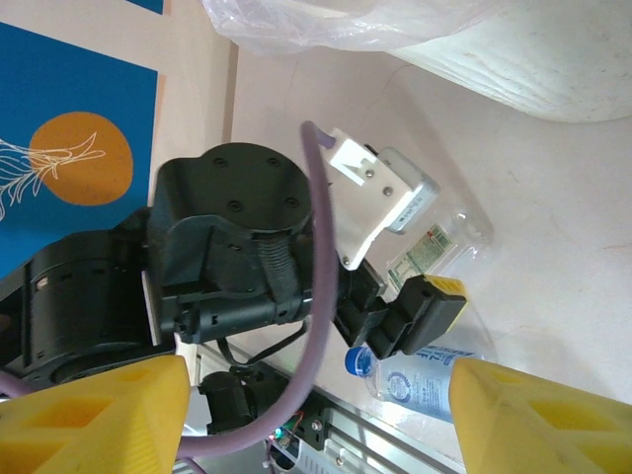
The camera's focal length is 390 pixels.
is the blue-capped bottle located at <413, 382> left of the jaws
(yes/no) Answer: no
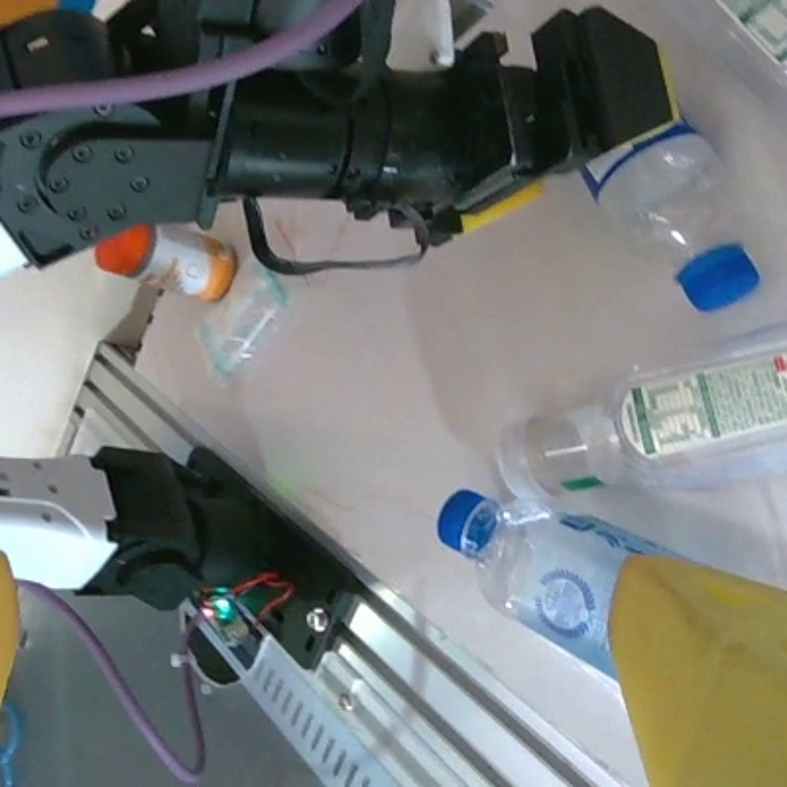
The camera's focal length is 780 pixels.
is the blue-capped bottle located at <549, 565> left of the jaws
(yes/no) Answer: no
